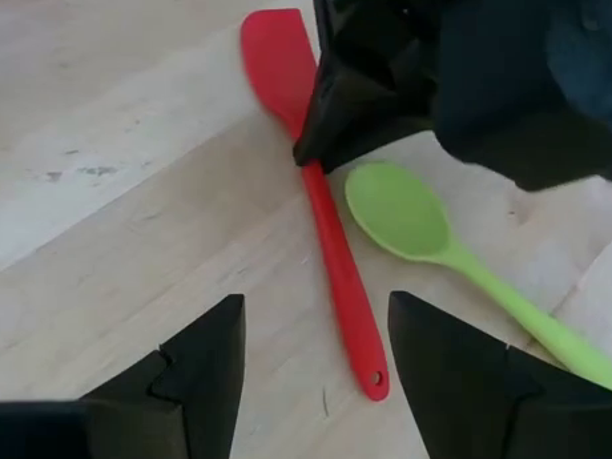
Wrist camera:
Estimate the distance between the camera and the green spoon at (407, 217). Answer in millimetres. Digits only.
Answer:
216
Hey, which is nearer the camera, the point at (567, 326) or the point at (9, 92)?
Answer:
point at (9, 92)
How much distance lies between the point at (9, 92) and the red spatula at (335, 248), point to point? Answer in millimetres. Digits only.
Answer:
157
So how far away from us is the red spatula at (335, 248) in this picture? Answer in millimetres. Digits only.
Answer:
204
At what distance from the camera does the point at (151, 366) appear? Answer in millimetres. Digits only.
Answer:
66
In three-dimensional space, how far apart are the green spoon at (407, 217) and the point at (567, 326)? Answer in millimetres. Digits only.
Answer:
117
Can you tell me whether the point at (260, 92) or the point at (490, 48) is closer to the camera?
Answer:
point at (490, 48)
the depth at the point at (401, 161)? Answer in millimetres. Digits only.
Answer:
239
